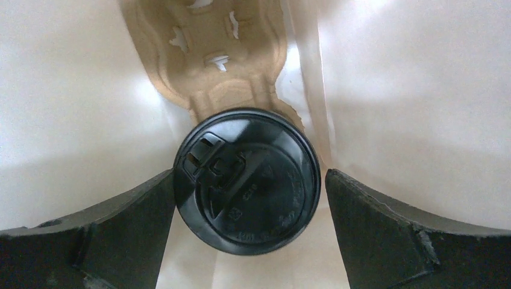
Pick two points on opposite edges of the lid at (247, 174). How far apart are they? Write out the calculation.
True size ≈ 8.1 cm
Edge pixels: (247, 108), (247, 254)
Apparent size = 254 - 108 = 146 px
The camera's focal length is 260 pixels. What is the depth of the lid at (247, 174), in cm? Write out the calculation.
Distance from the camera = focal length · true size / apparent size = 260 · 8.1 / 146 = 14.4 cm
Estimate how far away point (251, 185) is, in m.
0.143
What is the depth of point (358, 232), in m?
0.105
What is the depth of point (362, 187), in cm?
11.2
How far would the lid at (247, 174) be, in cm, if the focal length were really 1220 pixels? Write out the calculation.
Distance from the camera = focal length · true size / apparent size = 1220 · 8.1 / 146 = 67.7 cm
